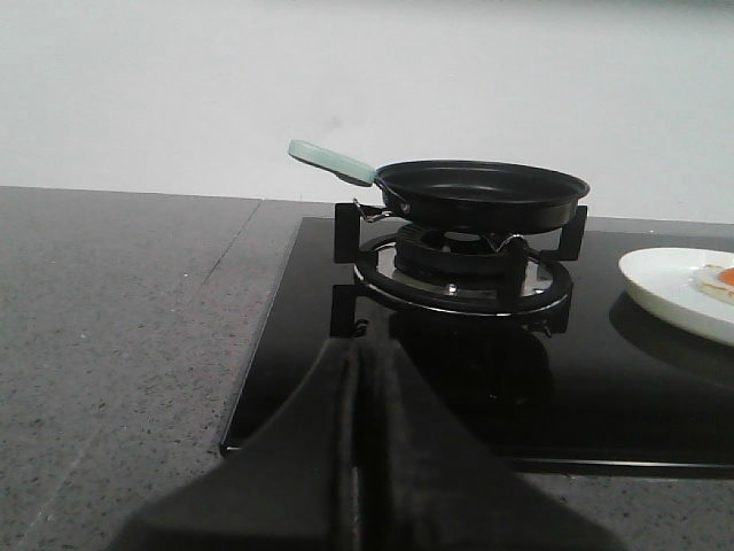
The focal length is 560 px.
1. I want to know how far the spot at pixel <6, 149> is from the camera. Report lengths in cm. Return JSON.
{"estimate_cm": 70.8}
2. Compute the depth of the spot at pixel <376, 21> in camera coordinates. Report lengths in cm. Return JSON.
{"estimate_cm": 66.9}
3. Which sits closer to the camera, the spot at pixel <399, 164> or the spot at pixel <190, 102>, in this frame? Return JSON.
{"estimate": "spot at pixel <399, 164>"}
4. Tell me the distance between the camera and the spot at pixel <387, 278>. Report lengths in cm. Return JSON.
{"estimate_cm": 43.1}
5. From the camera, how far is the spot at pixel <326, 434> (cm)? Return JSON.
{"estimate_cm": 8.0}
6. In three-dimensional space, how far apart are the spot at pixel <190, 102> and the spot at pixel <326, 434> (cm)? Return JSON.
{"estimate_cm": 68.0}
